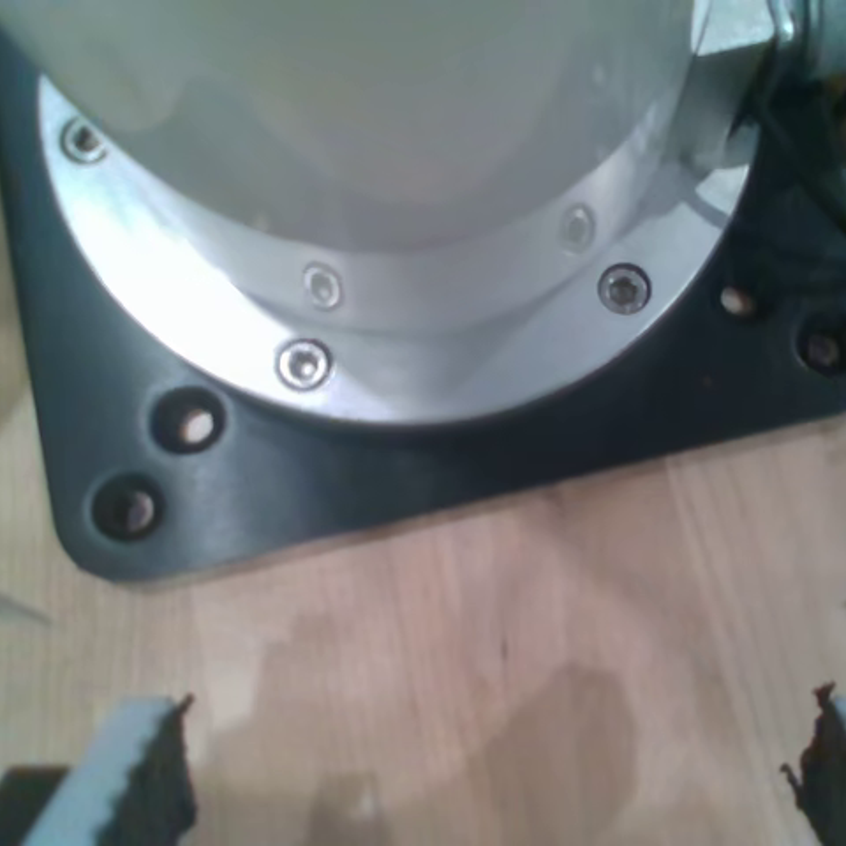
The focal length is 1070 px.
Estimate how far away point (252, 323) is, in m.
0.178
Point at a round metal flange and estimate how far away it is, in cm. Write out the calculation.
Pixel: (429, 335)
Edges: (76, 240), (682, 292)
Size in the image = √((682 - 76)² + (292 - 240)²) = 608 px
Physical size ≈ 10.1 cm
Distance = focal length · physical size / size in the image = 1070 · 10.1 / 608 = 17.8 cm
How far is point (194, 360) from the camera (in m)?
0.177
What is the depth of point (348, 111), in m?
0.111
